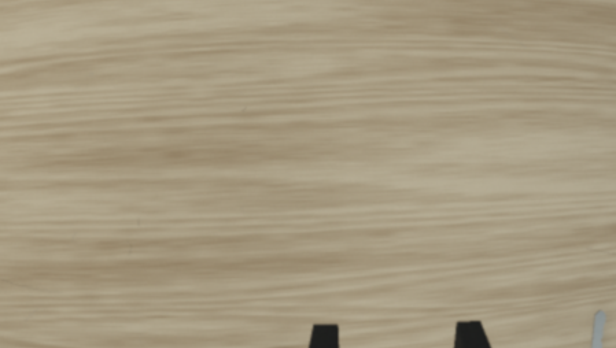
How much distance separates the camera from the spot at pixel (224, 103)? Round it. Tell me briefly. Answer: The camera is separated from the spot at pixel (224, 103) by 34 cm.
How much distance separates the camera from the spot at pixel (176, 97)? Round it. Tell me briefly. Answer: The camera is separated from the spot at pixel (176, 97) by 34 cm.
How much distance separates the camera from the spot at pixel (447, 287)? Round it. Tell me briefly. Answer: The camera is separated from the spot at pixel (447, 287) by 33 cm.
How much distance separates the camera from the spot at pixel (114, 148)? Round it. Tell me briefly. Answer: The camera is separated from the spot at pixel (114, 148) by 33 cm.
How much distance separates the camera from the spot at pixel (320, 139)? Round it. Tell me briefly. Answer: The camera is separated from the spot at pixel (320, 139) by 34 cm.
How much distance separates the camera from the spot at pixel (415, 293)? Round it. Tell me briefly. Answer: The camera is separated from the spot at pixel (415, 293) by 33 cm.
